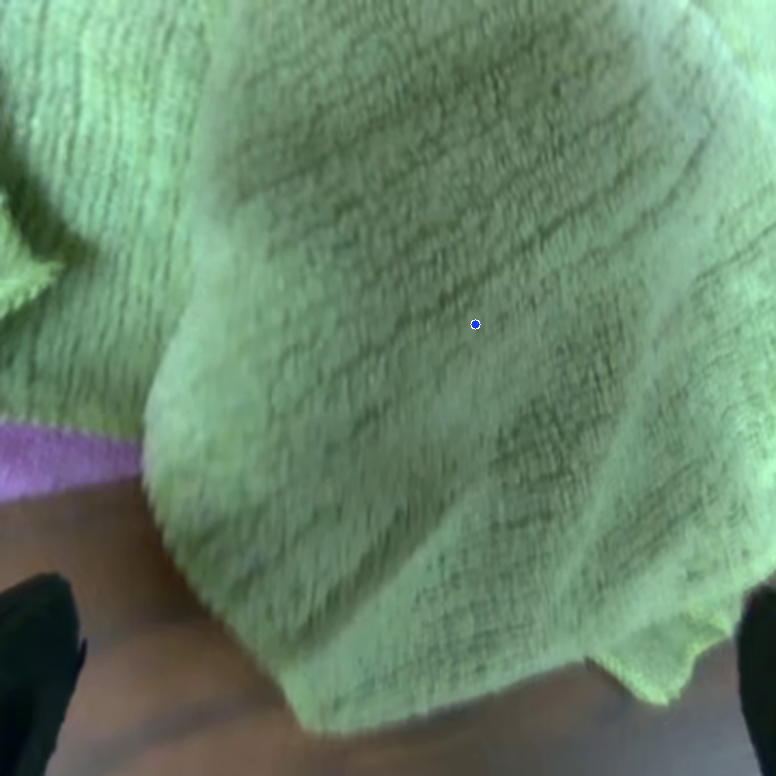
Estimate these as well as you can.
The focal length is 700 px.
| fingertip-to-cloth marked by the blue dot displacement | right: 0.011 m, up: 0.034 m, forward: 0.033 m |
